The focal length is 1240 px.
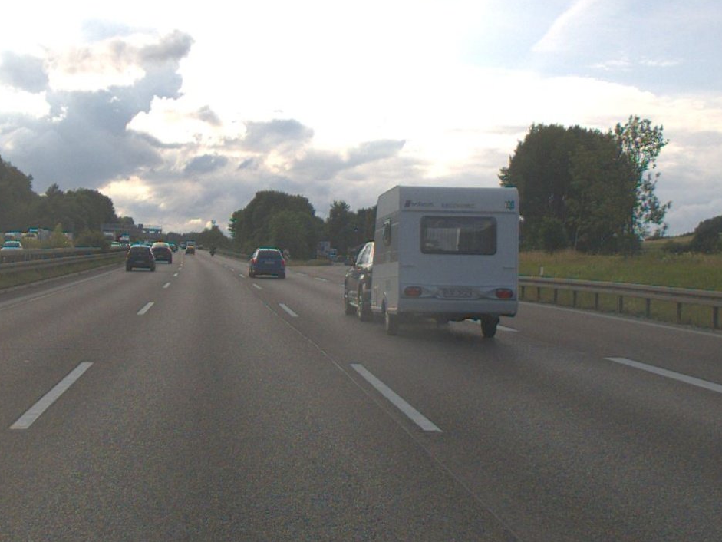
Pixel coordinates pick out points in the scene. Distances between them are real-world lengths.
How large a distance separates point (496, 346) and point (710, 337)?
517 cm

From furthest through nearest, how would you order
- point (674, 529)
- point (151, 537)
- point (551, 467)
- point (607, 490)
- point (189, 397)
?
point (189, 397)
point (551, 467)
point (607, 490)
point (674, 529)
point (151, 537)

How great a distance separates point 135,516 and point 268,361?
9.47 metres

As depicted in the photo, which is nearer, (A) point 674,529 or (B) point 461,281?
(A) point 674,529

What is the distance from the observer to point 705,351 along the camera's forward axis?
65.4 ft

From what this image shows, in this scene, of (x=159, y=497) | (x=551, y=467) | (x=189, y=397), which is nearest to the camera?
(x=159, y=497)

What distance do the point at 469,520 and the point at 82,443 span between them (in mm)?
3608

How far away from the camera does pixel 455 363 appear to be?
16.9 metres

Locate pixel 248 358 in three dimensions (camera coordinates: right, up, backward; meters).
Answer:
(-1.56, -1.16, -17.19)

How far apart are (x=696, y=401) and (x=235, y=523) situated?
24.5 ft

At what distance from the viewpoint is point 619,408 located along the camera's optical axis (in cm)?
1245

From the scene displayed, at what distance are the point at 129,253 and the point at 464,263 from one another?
174 feet

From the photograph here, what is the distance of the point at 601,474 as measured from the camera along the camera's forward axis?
870cm

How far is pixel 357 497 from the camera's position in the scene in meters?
7.82

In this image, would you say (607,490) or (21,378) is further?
(21,378)

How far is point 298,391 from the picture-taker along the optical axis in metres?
13.3

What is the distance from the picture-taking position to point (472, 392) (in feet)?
44.4

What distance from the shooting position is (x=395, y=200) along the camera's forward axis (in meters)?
21.7

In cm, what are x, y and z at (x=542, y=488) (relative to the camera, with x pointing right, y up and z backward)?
(117, -134, -818)

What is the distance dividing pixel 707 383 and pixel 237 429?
6.69 meters

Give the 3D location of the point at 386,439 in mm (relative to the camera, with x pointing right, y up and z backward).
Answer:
(199, -1292, -10069)

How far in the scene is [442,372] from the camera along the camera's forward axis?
1559 centimetres

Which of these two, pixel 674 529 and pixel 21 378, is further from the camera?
pixel 21 378
